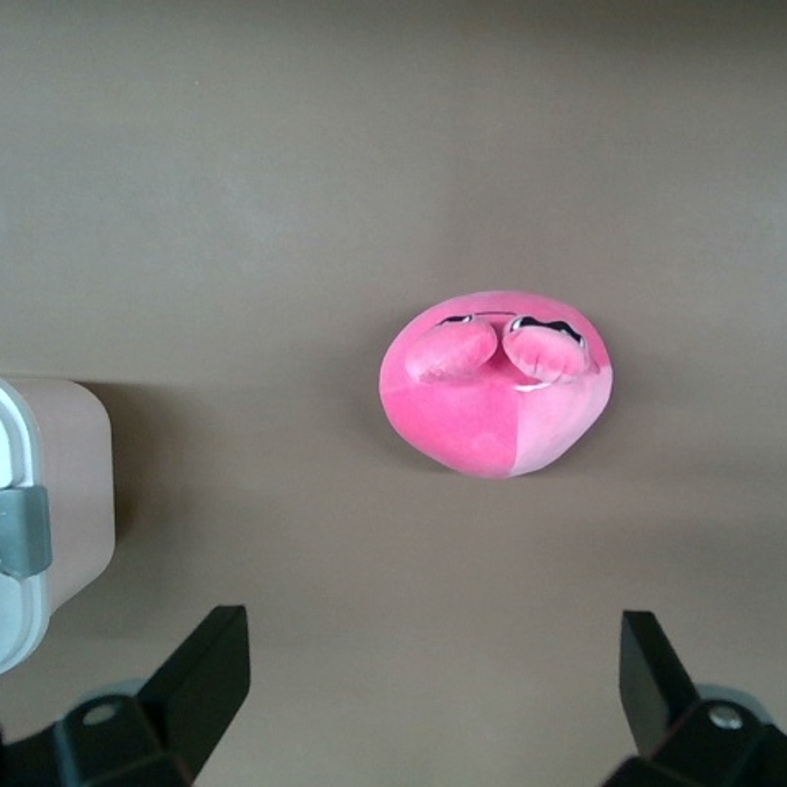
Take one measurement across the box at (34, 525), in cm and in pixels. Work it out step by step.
Actual span: about 20.5 cm
Opposite edges: (34, 381), (34, 648)
Apparent span = 648 - 381 = 267 px
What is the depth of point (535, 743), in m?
0.629
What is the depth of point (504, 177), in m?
0.555
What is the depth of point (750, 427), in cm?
58.1
